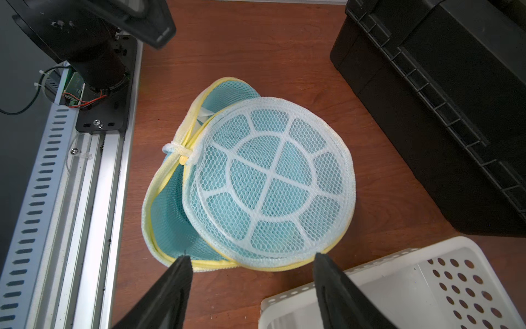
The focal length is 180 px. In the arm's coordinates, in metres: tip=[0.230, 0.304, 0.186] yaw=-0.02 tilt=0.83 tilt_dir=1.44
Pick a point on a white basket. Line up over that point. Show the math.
White basket: pixel (404, 281)
Going straight down, the gripper lands at: (246, 256)
Error right in the image ≈ 0.234 m
Error up in the image ≈ -0.039 m
Image right, in the arm's axes = (cos(yaw), sin(yaw)) = (cos(-0.02), sin(-0.02)) = (1.000, -0.020)
Image up, in the arm's axes = (-sin(yaw), cos(yaw)) = (0.020, 1.000)
Move = error right · image right + error up · image up = 0.234 · (1.000, -0.020) + (-0.039) · (0.020, 1.000) = (0.233, -0.044) m
Target = tip + move = (0.230, 0.304) + (0.233, -0.044) = (0.463, 0.260) m
Distance to move = √(0.233² + (-0.044)²) = 0.237 m
Lined up to begin with (within 0.02 m)? 0.237 ≥ 0.02, so no
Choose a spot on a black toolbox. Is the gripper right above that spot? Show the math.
Black toolbox: pixel (430, 61)
Going straight down, the gripper lands at: (246, 256)
Error right in the image ≈ 0.242 m
Error up in the image ≈ 0.222 m
Image right, in the arm's axes = (cos(yaw), sin(yaw)) = (cos(-0.02), sin(-0.02)) = (1.000, -0.020)
Image up, in the arm's axes = (-sin(yaw), cos(yaw)) = (0.020, 1.000)
Move = error right · image right + error up · image up = 0.242 · (1.000, -0.020) + 0.222 · (0.020, 1.000) = (0.246, 0.217) m
Target = tip + move = (0.230, 0.304) + (0.246, 0.217) = (0.476, 0.521) m
Distance to move = √(0.246² + 0.217²) = 0.328 m
Lined up (within 0.02 m)? 0.328 ≥ 0.02, so no
